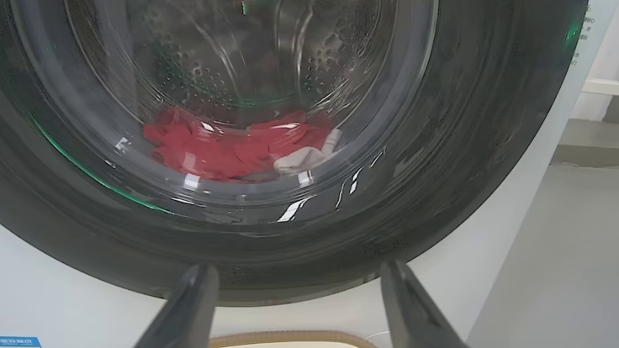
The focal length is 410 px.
Point to the steel drum, then give the depth in cm.
(212, 51), 34.4 cm
Straight-line distance, the door at (489, 119) to the point at (60, 7)?
31.9 cm.
What's the camera depth reading for the red clothes at (220, 148)?
38.2 cm.
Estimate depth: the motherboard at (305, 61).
I can't see the motherboard here.
